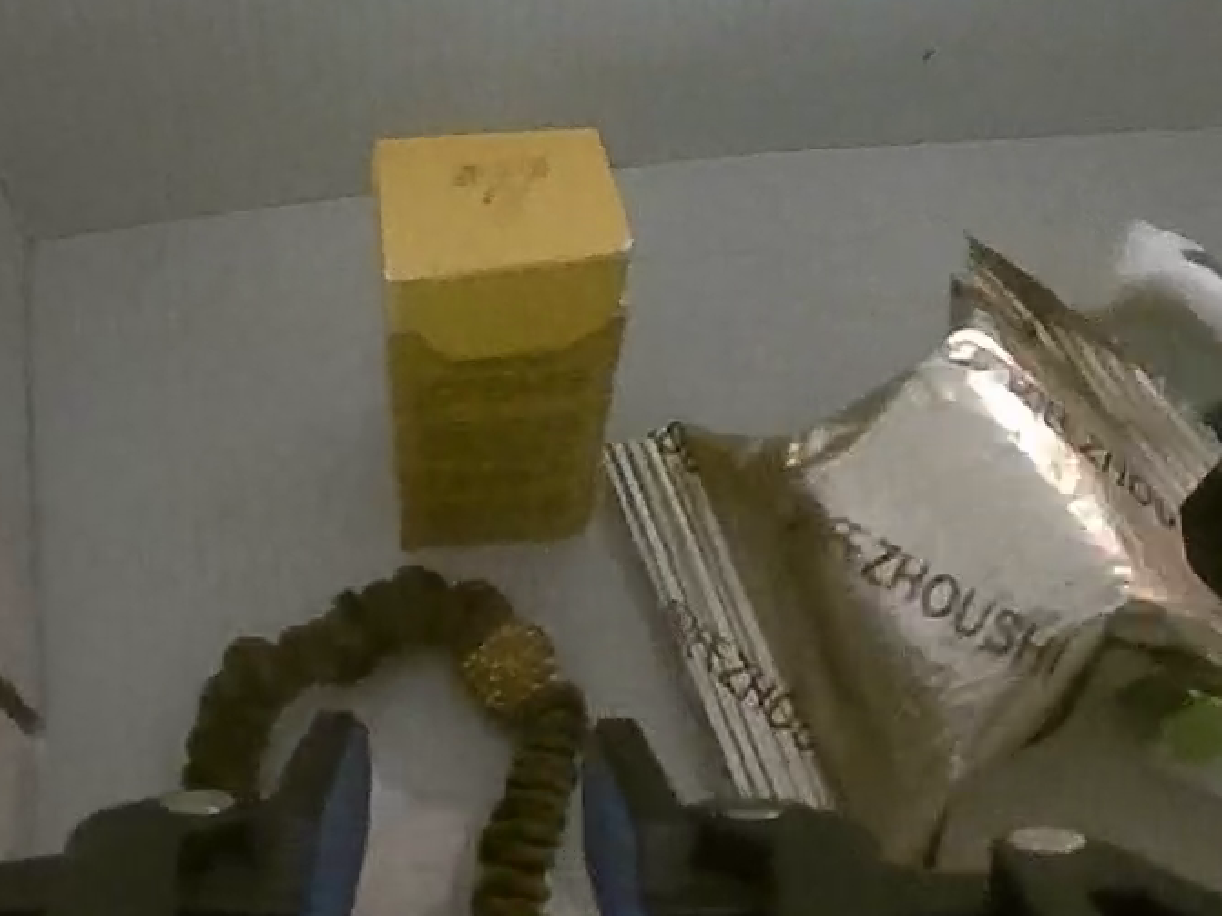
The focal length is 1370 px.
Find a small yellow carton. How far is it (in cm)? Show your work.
Pixel: (507, 237)
Opposite edges: (389, 344), (621, 330)
Apparent size = √((621 - 389)² + (344 - 330)²) = 232 px
Real size ≈ 2.8 cm
Depth = focal length × real size / apparent size = 1370 × 2.8 / 232 = 16.5 cm
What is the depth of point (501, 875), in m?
0.188
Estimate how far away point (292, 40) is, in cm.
21.1
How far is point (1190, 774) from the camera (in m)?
0.194
